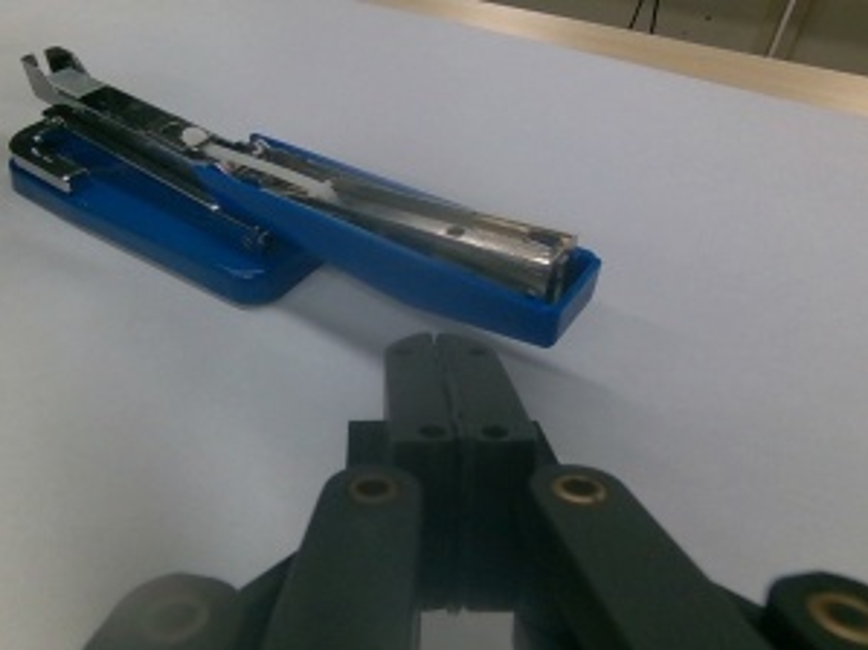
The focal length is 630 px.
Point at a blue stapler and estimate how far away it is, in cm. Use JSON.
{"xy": [245, 210], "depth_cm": 17.9}
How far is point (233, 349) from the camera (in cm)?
17.4
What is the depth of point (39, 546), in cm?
13.5
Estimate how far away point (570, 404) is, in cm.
15.7
